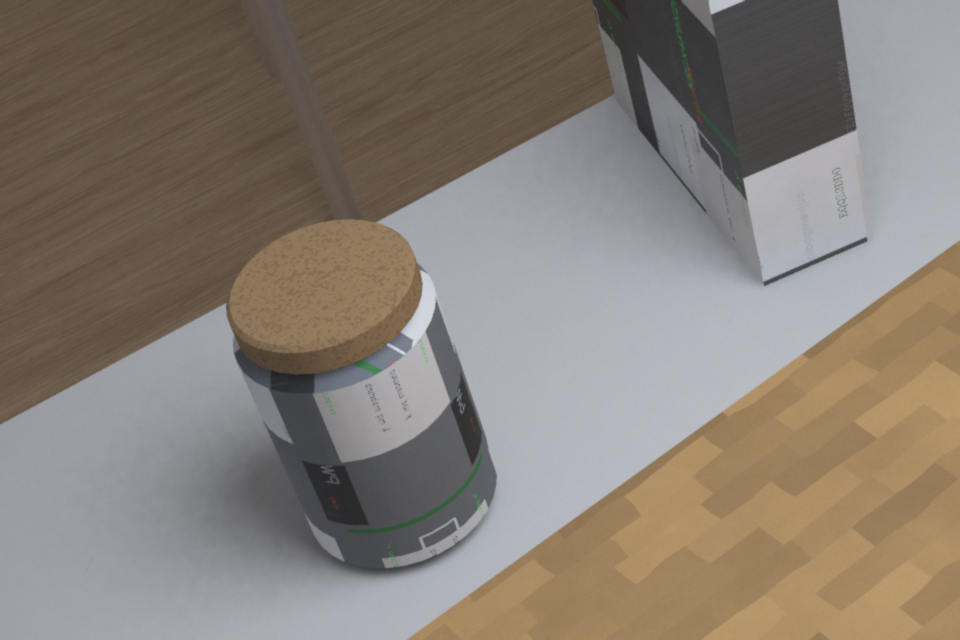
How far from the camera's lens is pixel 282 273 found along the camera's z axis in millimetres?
752

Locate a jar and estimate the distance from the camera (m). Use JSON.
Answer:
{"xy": [362, 392], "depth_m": 0.728}

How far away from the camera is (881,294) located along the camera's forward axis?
84.8cm

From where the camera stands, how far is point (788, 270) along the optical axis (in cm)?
86.8

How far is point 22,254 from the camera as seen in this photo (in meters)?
2.166

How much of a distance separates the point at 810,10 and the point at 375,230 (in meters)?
0.199

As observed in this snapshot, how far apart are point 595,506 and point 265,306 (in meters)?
0.163

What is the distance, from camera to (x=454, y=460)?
30.43 inches

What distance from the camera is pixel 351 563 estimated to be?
0.798m

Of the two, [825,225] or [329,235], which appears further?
[825,225]

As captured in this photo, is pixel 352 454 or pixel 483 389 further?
pixel 483 389

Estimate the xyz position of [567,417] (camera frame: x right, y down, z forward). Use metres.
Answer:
(0.038, 0.042, 0.839)

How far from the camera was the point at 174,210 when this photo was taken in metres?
2.157

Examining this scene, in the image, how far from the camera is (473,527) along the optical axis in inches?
31.34

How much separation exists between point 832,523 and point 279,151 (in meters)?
1.503

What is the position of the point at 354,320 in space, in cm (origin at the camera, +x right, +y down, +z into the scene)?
(-4.6, 0.0, 72.0)

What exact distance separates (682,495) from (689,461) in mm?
19

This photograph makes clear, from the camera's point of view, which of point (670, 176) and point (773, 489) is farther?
point (670, 176)
